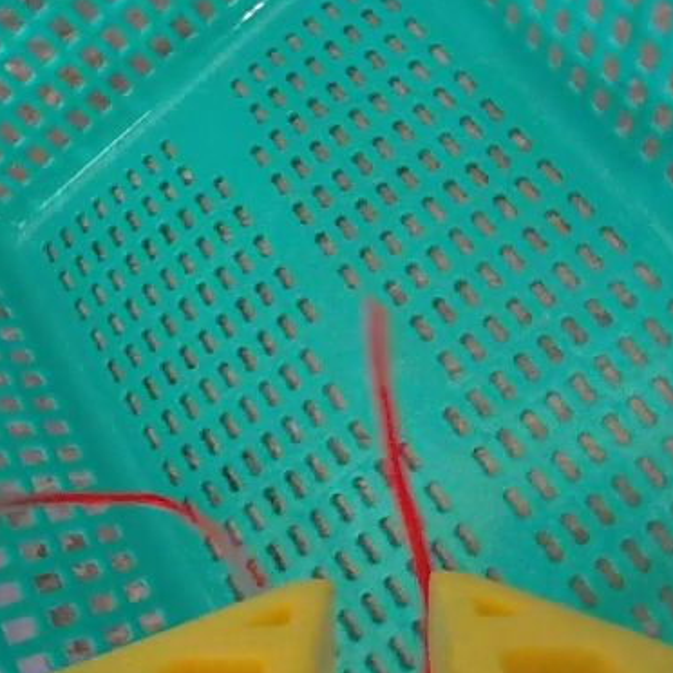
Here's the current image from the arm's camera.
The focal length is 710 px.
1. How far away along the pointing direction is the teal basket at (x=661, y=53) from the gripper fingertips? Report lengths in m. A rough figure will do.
0.12 m
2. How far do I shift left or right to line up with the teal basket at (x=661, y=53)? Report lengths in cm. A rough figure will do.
right: 7 cm
